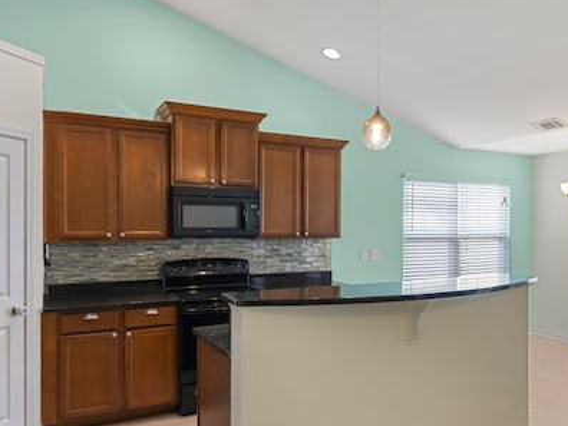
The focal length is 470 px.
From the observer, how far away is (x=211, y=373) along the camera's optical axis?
7.73 feet

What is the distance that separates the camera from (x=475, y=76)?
4.05 metres

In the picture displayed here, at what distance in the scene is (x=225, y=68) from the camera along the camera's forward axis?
476 cm

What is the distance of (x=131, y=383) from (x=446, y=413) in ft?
7.77

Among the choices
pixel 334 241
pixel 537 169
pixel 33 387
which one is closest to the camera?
pixel 33 387

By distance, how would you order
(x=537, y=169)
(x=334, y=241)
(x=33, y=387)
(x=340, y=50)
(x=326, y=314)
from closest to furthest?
1. (x=326, y=314)
2. (x=33, y=387)
3. (x=340, y=50)
4. (x=334, y=241)
5. (x=537, y=169)

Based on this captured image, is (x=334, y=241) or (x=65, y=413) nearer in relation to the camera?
(x=65, y=413)

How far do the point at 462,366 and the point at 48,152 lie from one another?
10.8ft

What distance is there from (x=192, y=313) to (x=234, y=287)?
64 cm

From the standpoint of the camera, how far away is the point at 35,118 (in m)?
3.55

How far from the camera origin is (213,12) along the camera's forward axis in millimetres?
4356

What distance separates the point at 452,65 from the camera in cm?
398

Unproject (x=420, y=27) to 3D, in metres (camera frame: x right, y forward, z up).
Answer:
(1.06, 3.59, 1.42)

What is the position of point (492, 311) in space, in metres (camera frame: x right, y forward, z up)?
(1.24, 2.68, -0.59)

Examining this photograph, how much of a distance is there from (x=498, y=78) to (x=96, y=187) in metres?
3.45

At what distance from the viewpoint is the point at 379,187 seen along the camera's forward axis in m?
5.38

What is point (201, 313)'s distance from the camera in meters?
3.86

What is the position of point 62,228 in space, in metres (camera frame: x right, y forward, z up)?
(-1.67, 3.80, -0.13)

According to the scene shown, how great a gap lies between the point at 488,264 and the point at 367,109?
273 cm

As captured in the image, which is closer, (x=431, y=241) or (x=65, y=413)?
(x=65, y=413)

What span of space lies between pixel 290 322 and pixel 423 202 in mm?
4042

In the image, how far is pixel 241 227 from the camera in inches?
169

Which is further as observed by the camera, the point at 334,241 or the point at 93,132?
the point at 334,241
